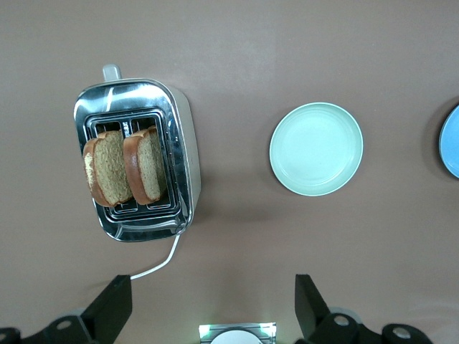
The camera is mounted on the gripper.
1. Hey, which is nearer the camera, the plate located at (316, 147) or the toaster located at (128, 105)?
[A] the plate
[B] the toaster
B
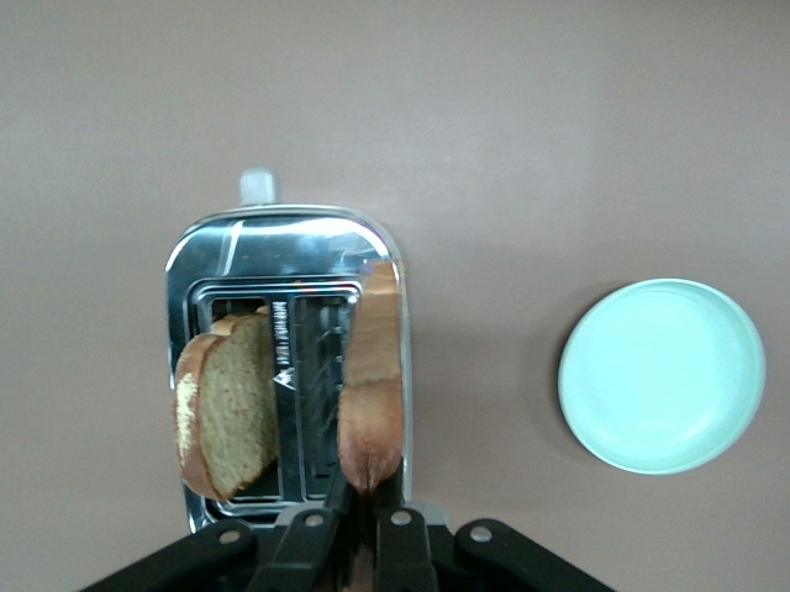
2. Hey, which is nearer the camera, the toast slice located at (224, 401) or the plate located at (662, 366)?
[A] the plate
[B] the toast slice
B
